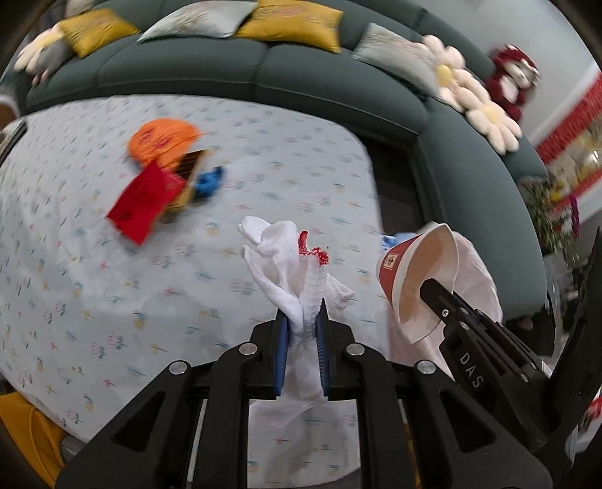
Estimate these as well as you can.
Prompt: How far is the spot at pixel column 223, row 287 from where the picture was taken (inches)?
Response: 9 in.

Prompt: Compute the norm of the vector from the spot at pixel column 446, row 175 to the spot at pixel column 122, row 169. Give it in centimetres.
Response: 86 cm.

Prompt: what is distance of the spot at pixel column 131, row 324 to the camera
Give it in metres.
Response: 0.19 m.

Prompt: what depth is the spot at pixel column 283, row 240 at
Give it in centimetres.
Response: 13 cm.

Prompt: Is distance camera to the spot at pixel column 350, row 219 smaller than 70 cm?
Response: Yes.

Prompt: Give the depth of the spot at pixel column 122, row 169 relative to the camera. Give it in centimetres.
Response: 25 cm.

